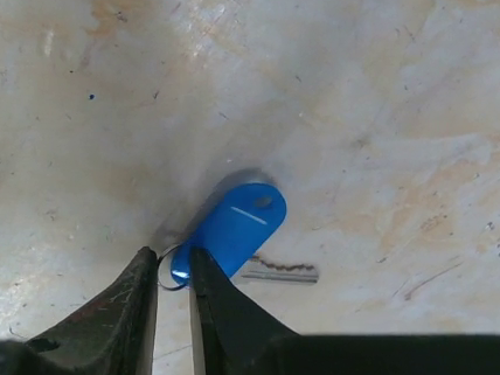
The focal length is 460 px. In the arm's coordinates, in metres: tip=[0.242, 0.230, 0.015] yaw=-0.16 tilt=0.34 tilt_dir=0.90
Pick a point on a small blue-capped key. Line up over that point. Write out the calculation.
Small blue-capped key: pixel (250, 212)
Spot straight below the gripper: (174, 249)
Gap right in the image ≈ 0.022 m
Gap up in the image ≈ 0.017 m
Image right, in the arm's axes = (cos(yaw), sin(yaw)) = (cos(-0.16), sin(-0.16)) = (0.987, -0.159)
Image up, in the arm's axes = (-sin(yaw), cos(yaw)) = (0.159, 0.987)
Move = gap right * image right + gap up * image up = 0.022 * (0.987, -0.159) + 0.017 * (0.159, 0.987) = (0.024, 0.013) m
New position = tip + move = (0.242, 0.230) + (0.024, 0.013) = (0.266, 0.243) m
Distance to move = sqrt(0.024^2 + 0.013^2) = 0.027 m
Lined up before the move (within 0.02 m)? 0.027 >= 0.02, so no
